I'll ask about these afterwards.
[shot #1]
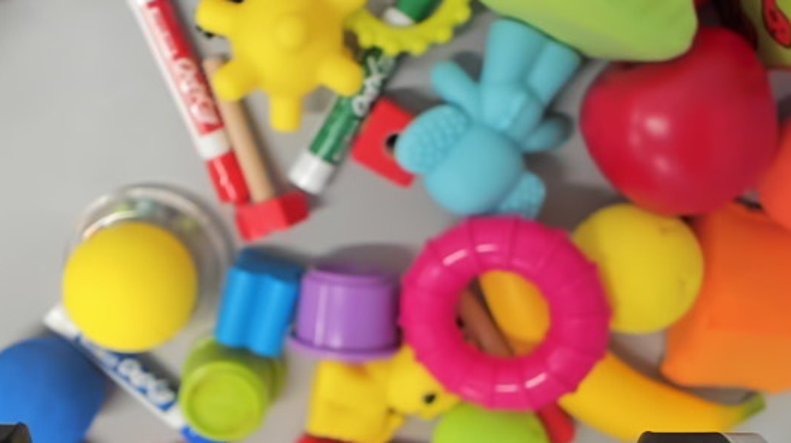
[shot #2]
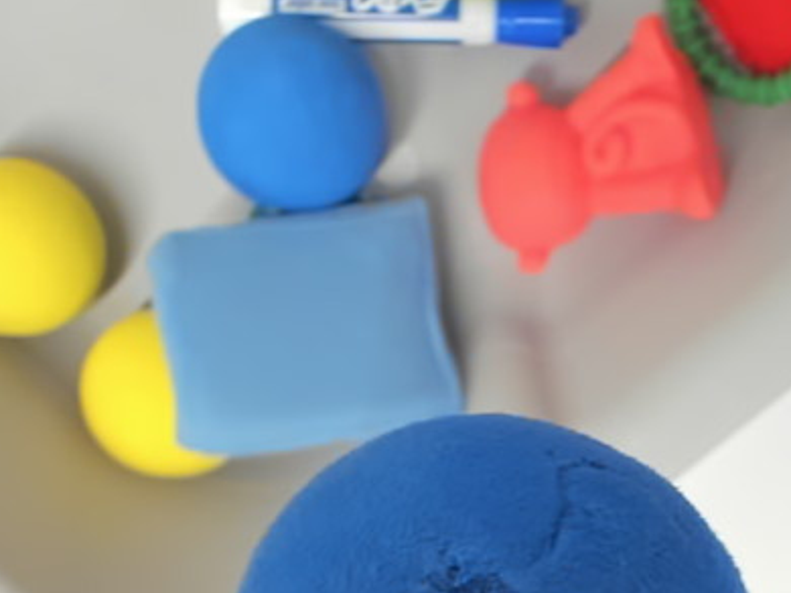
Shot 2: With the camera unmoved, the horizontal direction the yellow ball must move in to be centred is right.
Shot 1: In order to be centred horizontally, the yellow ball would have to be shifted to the right.
